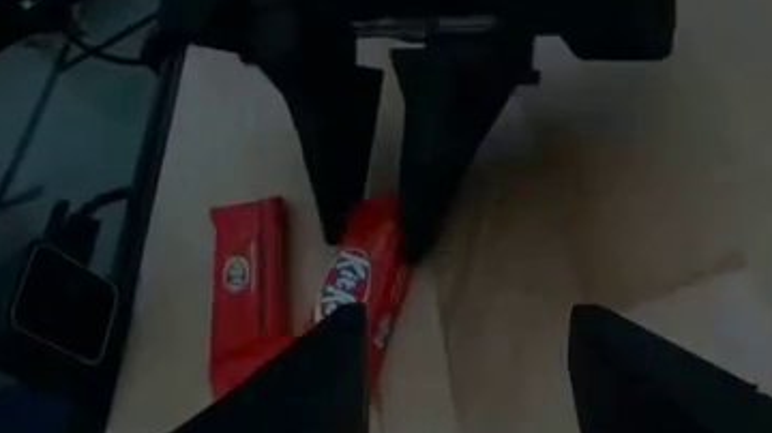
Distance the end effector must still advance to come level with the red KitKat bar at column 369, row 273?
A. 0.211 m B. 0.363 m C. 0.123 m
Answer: C.
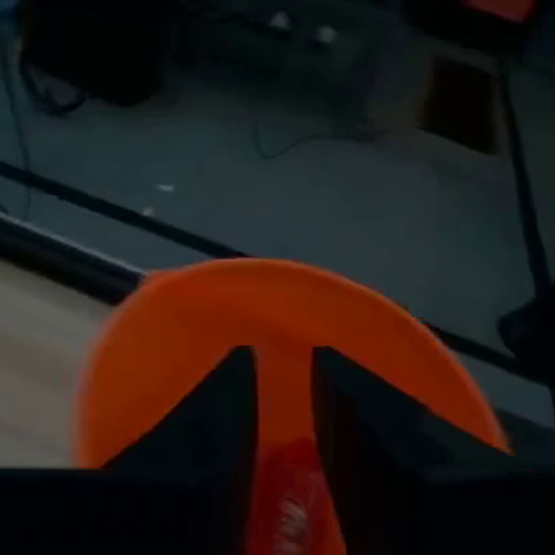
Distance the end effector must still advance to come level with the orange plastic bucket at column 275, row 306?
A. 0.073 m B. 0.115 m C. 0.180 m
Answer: B.
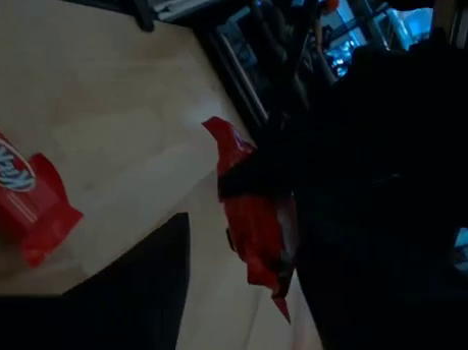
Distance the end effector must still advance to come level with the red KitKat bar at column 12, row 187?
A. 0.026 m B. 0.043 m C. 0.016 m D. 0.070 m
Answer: B.
